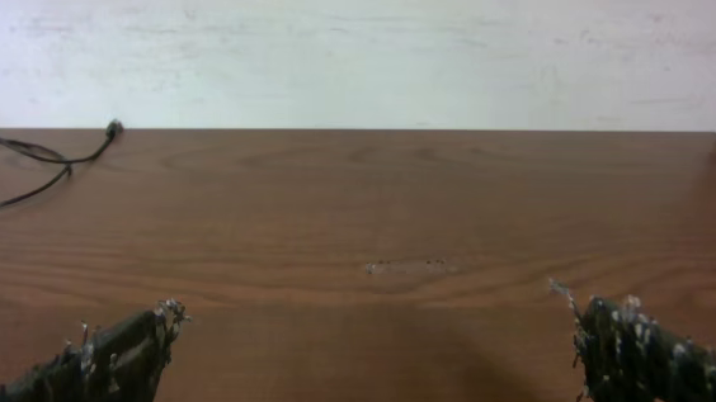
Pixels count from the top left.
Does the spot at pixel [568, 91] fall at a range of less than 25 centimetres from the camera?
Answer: No.
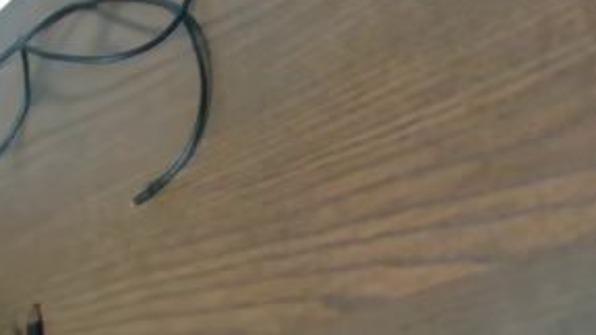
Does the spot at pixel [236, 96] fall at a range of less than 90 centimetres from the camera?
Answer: Yes.
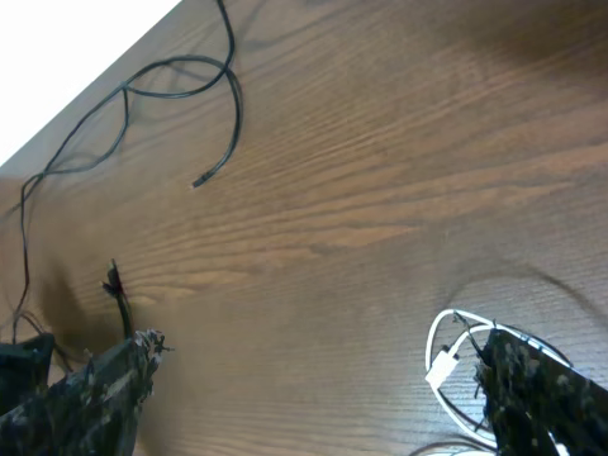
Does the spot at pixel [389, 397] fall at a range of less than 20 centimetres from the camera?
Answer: No.
